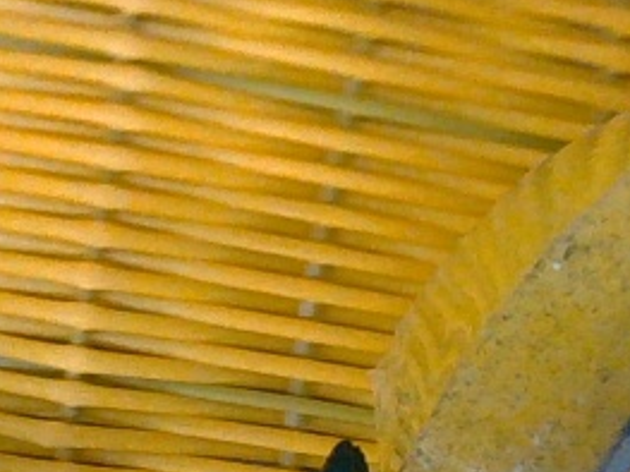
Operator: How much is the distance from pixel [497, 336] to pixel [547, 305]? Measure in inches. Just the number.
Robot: 0.2
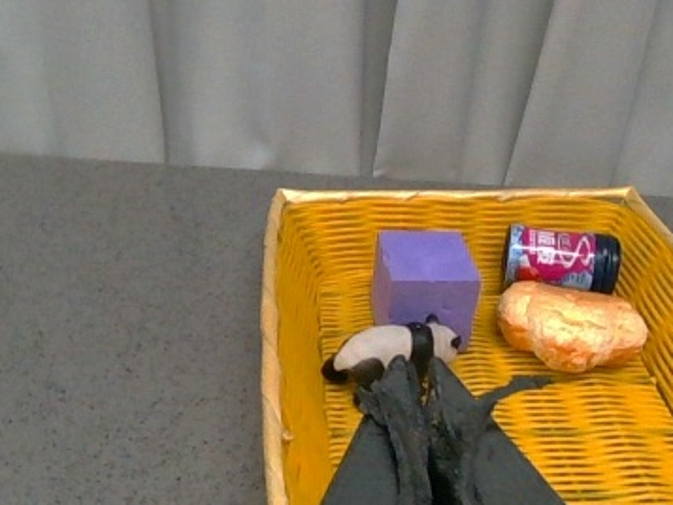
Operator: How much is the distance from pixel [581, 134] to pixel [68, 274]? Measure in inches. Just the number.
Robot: 18.1
